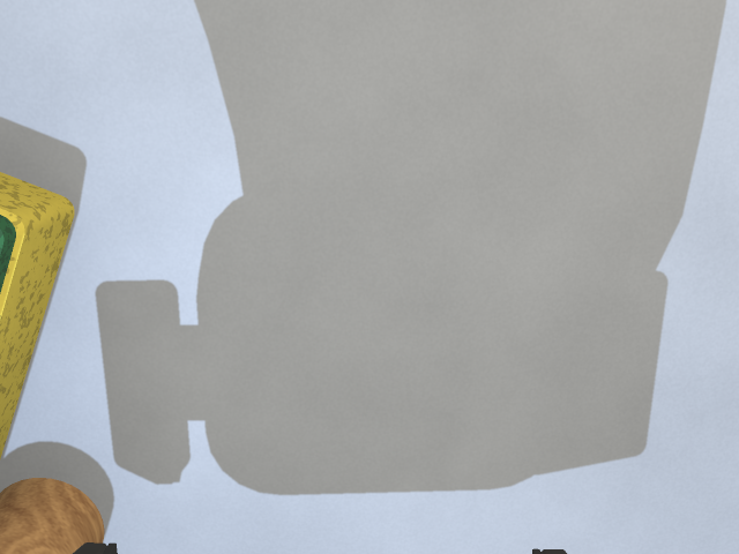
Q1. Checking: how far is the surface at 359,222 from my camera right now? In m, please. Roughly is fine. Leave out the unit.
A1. 0.14

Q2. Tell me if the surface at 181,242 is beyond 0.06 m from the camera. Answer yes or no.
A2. yes

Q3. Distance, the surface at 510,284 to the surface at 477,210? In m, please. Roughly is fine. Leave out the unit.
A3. 0.02

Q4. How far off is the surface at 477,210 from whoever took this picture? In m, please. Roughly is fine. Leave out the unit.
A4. 0.14

